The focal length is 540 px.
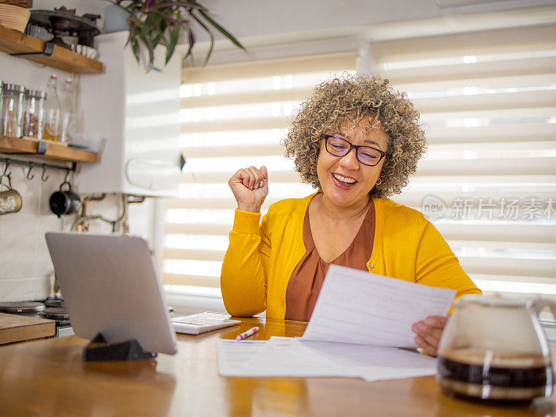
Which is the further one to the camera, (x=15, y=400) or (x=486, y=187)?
(x=486, y=187)

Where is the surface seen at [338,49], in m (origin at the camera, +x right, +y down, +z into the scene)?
(0.31, -0.80, 2.73)

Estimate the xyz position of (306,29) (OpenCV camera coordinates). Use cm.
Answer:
(14, -88, 266)

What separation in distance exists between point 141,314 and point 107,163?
183 centimetres

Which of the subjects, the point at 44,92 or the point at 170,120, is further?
the point at 170,120

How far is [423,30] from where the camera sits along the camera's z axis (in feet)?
8.25

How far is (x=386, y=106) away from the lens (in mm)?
1700

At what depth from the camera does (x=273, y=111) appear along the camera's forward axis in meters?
2.88

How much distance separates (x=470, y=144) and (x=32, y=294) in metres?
2.13

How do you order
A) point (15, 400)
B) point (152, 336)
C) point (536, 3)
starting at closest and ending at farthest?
point (15, 400) < point (152, 336) < point (536, 3)

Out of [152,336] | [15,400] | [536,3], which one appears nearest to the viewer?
[15,400]

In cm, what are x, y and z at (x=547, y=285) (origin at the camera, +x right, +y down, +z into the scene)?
(117, 33, 233)

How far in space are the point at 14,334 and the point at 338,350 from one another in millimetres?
878

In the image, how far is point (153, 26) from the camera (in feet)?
8.48

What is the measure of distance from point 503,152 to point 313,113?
3.56 feet

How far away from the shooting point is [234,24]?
110 inches

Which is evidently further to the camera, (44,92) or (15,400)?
(44,92)

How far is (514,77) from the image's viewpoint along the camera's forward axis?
239 cm

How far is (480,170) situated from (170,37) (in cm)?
157

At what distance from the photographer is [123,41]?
258 centimetres

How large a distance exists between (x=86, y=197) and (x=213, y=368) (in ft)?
6.82

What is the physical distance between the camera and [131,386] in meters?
0.80

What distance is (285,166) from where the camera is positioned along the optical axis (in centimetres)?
286
